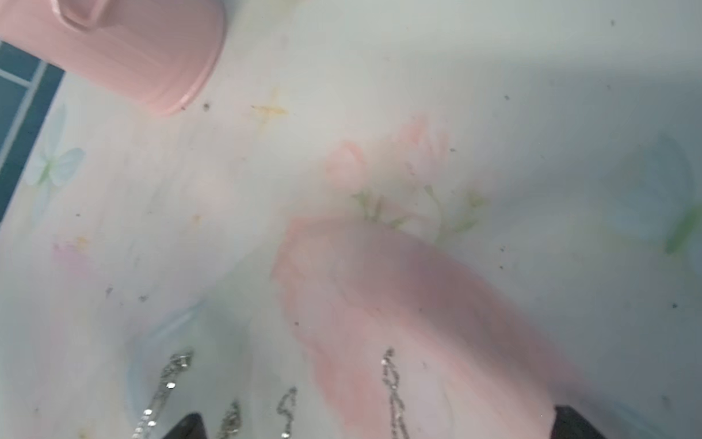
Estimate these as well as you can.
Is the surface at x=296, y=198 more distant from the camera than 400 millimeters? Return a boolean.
False
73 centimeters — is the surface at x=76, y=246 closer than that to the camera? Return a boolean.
True
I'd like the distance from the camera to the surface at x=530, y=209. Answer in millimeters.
Looks like 134 millimeters.
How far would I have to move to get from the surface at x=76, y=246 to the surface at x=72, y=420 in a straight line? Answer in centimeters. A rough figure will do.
I get 12 centimeters.
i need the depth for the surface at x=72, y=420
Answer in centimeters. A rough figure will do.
That's 26 centimeters.
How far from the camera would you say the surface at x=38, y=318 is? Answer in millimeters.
It's roughly 318 millimeters from the lens.
